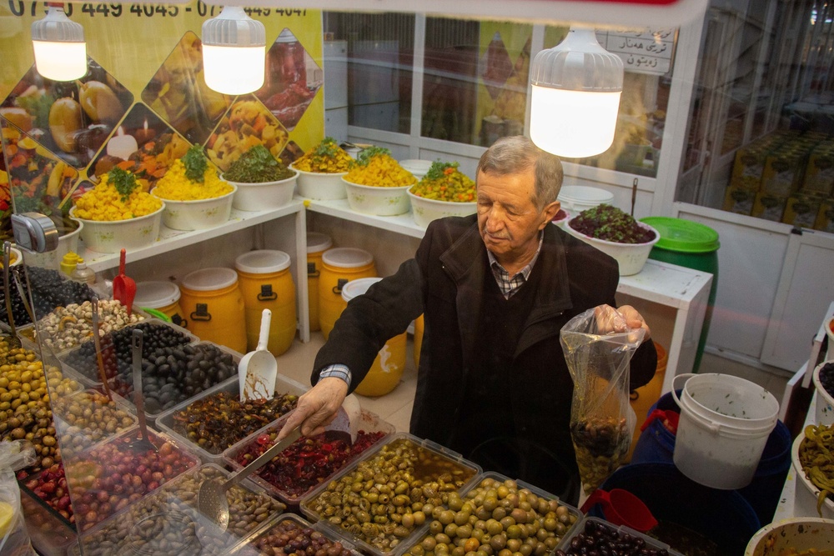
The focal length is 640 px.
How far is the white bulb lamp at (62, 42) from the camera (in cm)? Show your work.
Opposite edges: (53, 2), (64, 81)
Actual size ≈ 15.5 cm
Apparent size = √((64 − 53)² + (81 − 2)²) = 80 px
Distance = focal length × actual size ÷ apparent size = 640 × 15.5 ÷ 80 = 124.0 cm
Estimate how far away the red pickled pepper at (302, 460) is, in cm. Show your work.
Opposite edges: (242, 447), (370, 446)
Actual size ≈ 30.1 cm
Apparent size = √((370 − 242)² + (447 − 446)²) = 128 px
Distance = focal length × actual size ÷ apparent size = 640 × 30.1 ÷ 128 = 150.5 cm
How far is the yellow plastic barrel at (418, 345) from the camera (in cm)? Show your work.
Opposite edges: (420, 316), (418, 368)
Actual size ≈ 15.7 cm
Apparent size = √((420 − 418)² + (368 − 316)²) = 52 px
Distance = focal length × actual size ÷ apparent size = 640 × 15.7 ÷ 52 = 193.2 cm
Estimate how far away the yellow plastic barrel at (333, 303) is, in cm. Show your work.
Opposite edges: (372, 257), (319, 325)
Actual size ≈ 27.9 cm
Apparent size = √((372 − 319)² + (325 − 257)²) = 86 px
Distance = focal length × actual size ÷ apparent size = 640 × 27.9 ÷ 86 = 207.6 cm
